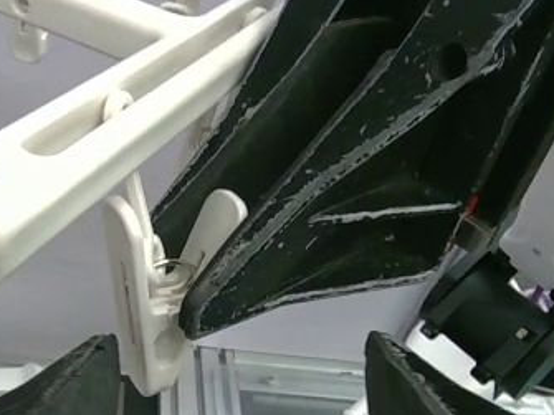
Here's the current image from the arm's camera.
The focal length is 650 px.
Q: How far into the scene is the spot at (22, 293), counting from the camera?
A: About 651 mm.
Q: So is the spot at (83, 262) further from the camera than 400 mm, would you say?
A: Yes.
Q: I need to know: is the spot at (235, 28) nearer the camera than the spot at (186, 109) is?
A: No.
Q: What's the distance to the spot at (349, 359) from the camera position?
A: It's 816 mm away.
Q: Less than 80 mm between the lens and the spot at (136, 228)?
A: No.
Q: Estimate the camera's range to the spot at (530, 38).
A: The spot at (530, 38) sits about 150 mm away.
